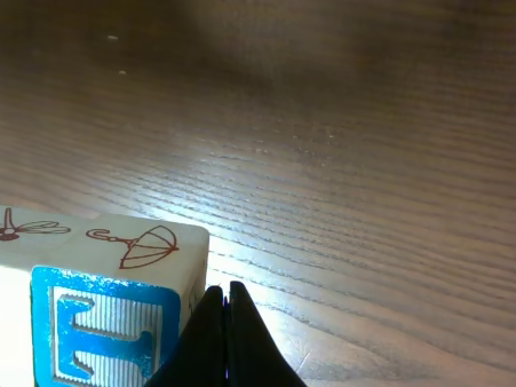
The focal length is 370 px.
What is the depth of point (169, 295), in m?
0.068
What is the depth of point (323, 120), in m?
0.172
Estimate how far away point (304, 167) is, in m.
0.176
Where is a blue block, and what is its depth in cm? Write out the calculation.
Pixel: (106, 318)
Opposite edges: (33, 326), (179, 326)
Size in pixels = 179 − 33 = 146 px
True size ≈ 3.0 cm
Distance = focal length × true size ÷ size in pixels = 370 × 3.0 ÷ 146 = 7.6 cm
